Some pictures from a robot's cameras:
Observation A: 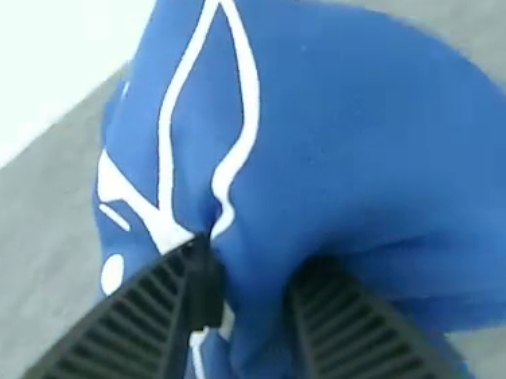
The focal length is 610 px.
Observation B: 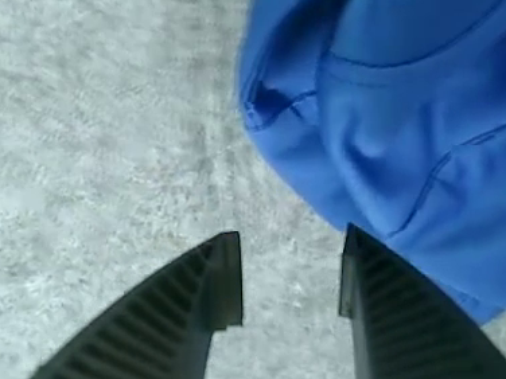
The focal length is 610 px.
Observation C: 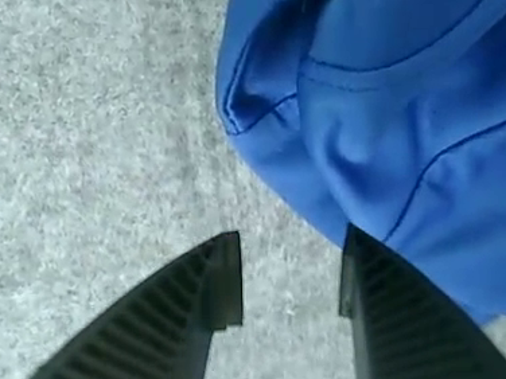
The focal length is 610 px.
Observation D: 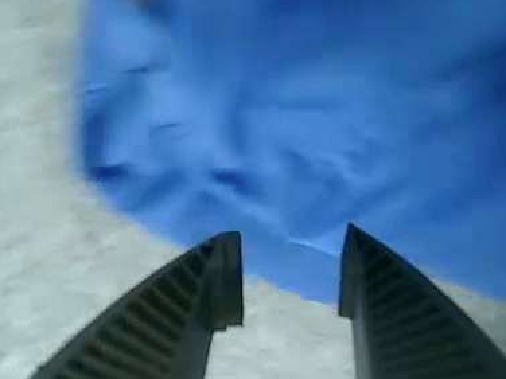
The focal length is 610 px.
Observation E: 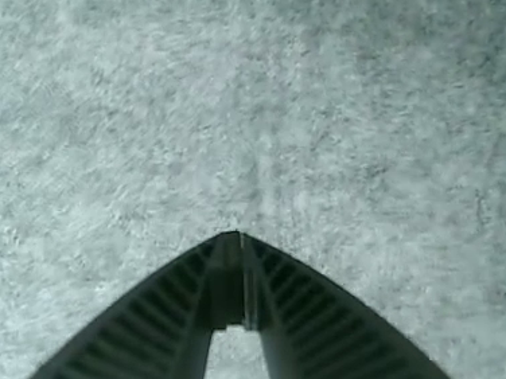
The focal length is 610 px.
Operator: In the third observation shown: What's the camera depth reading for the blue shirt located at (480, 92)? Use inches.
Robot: approximately 6.5in
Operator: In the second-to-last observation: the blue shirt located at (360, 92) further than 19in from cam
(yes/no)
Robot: no
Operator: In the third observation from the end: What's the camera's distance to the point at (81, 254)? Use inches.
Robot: approximately 7.6in
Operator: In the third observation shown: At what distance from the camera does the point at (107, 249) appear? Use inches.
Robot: approximately 7.6in
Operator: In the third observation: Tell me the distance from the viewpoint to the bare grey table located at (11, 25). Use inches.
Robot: approximately 6.4in
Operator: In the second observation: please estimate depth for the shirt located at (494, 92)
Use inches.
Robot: approximately 6.4in
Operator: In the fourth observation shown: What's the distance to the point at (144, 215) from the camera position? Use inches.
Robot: approximately 9.6in
